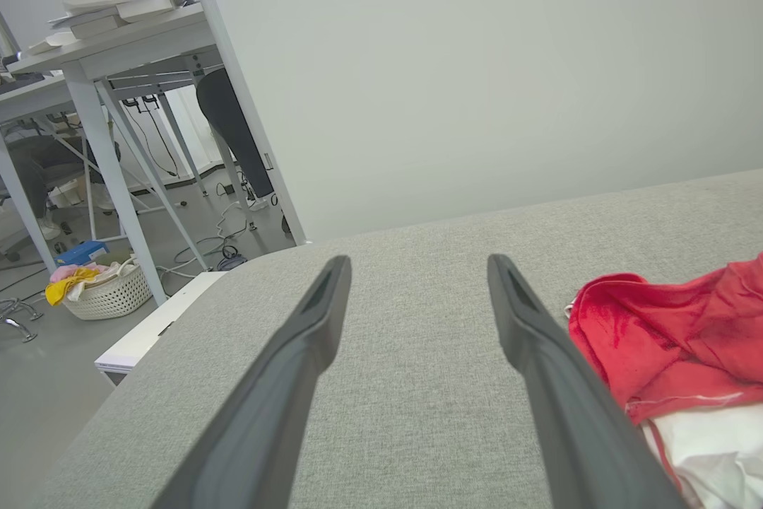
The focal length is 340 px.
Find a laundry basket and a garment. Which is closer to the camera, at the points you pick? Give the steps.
Laundry basket: pixel (111, 299), depth ≈ 116.9 cm
Garment: pixel (735, 338), depth ≈ 19.6 cm
Depths: 19.6 < 116.9
Closer: garment
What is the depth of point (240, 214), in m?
1.95
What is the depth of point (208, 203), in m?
2.30
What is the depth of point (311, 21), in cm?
58.6
